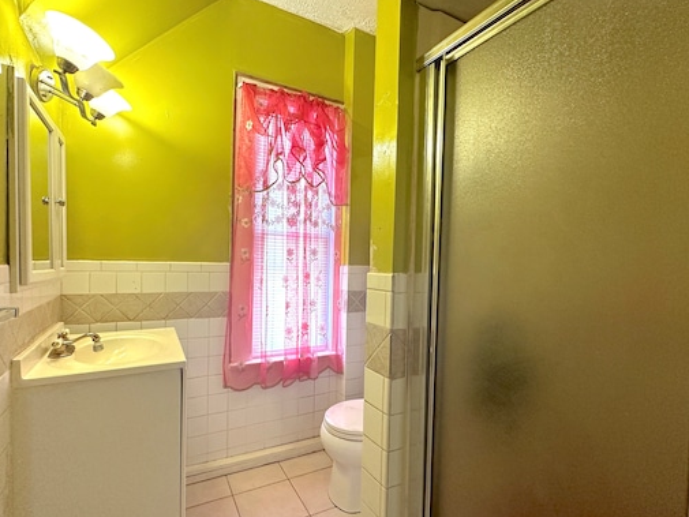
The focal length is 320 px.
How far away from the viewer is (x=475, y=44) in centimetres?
92

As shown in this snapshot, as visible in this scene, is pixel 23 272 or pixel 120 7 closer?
pixel 23 272

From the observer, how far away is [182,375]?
1.14 meters

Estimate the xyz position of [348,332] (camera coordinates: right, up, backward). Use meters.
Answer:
(0.02, -0.49, -2.12)

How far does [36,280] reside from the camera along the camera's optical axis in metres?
1.05

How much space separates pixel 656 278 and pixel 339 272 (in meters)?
1.67

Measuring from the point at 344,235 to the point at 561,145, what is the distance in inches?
58.5

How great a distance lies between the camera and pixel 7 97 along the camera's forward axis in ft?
3.08

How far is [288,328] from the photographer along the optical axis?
1954 mm

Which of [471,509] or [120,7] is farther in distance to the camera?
[120,7]

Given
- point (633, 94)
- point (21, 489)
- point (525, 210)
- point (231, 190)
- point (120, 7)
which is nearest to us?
point (633, 94)

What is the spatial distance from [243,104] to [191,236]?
0.81m

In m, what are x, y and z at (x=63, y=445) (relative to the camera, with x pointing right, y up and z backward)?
(-0.90, -0.60, -0.99)

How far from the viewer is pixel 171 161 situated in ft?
5.71

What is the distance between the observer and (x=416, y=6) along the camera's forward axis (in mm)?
1082

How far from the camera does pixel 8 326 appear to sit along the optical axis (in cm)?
91

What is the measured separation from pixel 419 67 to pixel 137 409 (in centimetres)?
149

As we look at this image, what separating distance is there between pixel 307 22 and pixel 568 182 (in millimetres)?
1994

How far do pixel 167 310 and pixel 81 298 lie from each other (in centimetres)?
38

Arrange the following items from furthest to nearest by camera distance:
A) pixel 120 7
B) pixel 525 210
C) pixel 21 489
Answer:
pixel 120 7 → pixel 21 489 → pixel 525 210

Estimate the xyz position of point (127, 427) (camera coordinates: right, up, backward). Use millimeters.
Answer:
(-733, -572, -1056)

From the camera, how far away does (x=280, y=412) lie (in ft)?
6.45
